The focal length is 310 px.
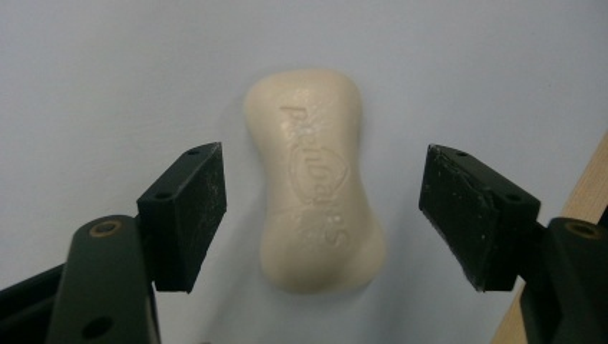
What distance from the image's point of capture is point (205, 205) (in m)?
0.090

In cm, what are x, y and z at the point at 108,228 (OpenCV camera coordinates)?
(-4.6, 1.3, 7.3)

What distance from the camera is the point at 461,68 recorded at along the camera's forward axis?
0.162 metres

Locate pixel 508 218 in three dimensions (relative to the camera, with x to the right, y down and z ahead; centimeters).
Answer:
(4.7, 1.1, 7.1)

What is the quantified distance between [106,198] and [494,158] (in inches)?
7.49

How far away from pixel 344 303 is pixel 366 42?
5.11 inches

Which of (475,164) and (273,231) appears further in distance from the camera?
(273,231)

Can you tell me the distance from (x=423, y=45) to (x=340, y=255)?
0.119m

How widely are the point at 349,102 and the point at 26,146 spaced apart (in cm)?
15.3

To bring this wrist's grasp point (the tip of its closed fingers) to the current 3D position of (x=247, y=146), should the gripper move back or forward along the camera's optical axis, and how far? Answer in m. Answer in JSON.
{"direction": "forward", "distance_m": 0.044}

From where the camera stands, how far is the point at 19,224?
143 millimetres

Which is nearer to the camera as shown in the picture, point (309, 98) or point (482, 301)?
point (309, 98)

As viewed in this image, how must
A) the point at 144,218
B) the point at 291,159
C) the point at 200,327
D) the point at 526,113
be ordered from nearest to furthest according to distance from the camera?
the point at 144,218, the point at 291,159, the point at 200,327, the point at 526,113

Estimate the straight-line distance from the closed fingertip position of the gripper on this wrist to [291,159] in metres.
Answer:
0.015

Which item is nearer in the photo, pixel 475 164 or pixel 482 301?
pixel 475 164

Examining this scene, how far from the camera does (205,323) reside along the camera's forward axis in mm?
140

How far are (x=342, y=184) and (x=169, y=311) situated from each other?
98 millimetres

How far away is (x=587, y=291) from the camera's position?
5.3 centimetres

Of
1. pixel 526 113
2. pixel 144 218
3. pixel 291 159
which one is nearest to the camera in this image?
pixel 144 218

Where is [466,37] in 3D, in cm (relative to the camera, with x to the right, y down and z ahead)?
(8.6, -7.1, 16.4)

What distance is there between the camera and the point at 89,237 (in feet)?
0.225

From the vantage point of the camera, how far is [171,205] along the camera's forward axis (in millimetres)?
72

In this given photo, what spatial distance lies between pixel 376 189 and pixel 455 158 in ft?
0.200

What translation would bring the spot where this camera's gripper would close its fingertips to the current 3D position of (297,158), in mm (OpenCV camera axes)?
(-7, -1, 11)

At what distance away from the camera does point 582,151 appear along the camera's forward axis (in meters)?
0.159

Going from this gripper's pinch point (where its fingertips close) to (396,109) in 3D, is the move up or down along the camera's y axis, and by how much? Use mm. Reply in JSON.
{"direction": "up", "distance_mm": 27}

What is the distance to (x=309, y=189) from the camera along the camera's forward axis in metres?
0.117
